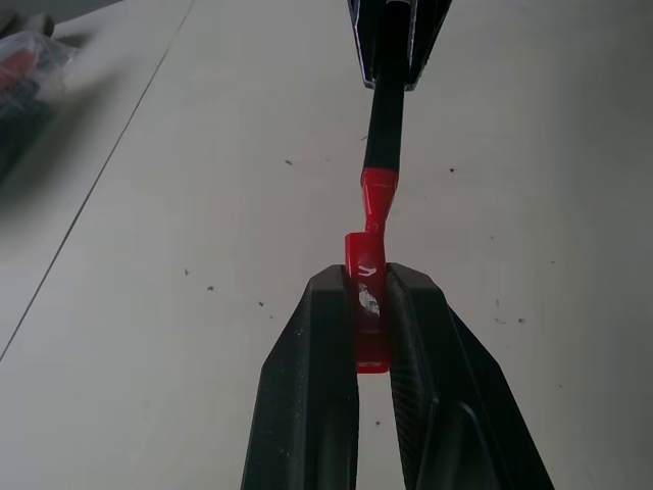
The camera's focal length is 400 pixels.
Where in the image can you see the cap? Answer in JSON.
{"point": [367, 276]}
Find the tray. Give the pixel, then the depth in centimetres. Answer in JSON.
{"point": null, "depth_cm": null}
